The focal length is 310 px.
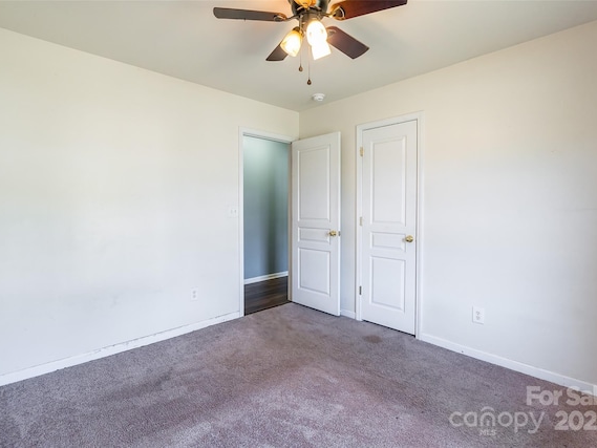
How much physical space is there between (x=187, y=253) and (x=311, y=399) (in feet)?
5.98

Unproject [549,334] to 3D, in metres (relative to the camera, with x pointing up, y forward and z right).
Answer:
(-0.80, 2.23, 1.82)

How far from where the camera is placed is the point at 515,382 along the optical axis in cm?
221

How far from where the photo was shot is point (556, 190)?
218 centimetres

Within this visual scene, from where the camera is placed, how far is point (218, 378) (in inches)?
89.4

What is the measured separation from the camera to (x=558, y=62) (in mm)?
2158

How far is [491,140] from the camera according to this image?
2.46 metres

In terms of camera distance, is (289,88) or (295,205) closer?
(289,88)

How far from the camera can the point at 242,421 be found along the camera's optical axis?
1.81 meters

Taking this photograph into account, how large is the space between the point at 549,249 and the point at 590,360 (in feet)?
2.53

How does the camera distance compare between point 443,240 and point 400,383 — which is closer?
point 400,383

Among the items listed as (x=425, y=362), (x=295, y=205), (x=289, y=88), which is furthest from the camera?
(x=295, y=205)

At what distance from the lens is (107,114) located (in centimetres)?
259

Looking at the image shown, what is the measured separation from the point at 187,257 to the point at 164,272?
0.26m

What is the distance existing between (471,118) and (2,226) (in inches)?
144

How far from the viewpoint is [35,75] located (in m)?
2.27

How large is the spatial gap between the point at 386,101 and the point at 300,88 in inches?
34.9

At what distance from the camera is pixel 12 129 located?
218cm

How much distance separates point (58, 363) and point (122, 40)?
2499 millimetres

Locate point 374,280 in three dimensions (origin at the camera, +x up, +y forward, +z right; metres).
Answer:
(-0.60, 3.28, 0.81)

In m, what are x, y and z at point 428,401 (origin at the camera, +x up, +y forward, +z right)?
(-1.15, 1.99, 0.84)

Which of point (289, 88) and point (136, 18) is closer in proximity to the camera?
point (136, 18)

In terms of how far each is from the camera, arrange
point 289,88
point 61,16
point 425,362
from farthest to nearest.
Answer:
point 289,88 > point 425,362 > point 61,16
